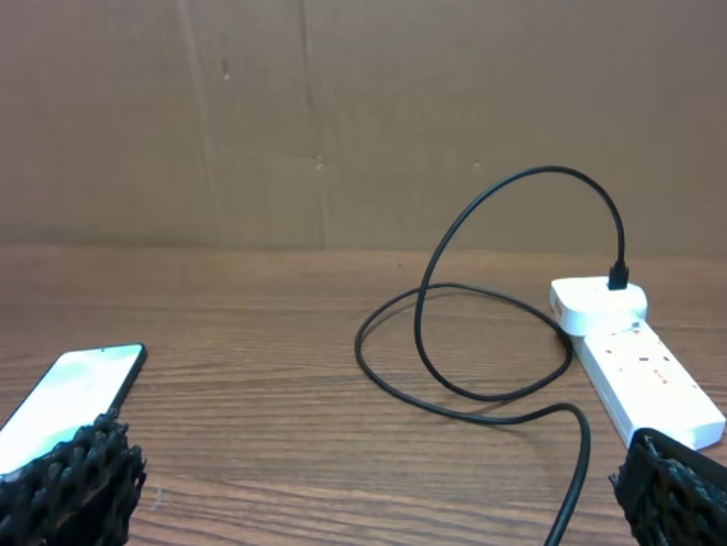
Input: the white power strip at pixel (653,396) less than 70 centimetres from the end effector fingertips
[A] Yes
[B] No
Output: A
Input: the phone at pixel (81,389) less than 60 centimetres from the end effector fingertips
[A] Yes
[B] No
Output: A
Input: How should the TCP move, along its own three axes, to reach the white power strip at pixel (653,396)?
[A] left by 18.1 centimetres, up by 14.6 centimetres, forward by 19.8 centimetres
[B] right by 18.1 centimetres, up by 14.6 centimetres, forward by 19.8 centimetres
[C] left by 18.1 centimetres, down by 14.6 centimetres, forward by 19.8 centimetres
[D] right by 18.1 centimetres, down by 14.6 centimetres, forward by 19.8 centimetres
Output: D
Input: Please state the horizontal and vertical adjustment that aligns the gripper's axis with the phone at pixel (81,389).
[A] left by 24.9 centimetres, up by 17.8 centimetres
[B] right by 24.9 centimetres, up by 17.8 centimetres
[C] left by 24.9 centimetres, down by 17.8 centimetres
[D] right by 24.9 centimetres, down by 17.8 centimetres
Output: C
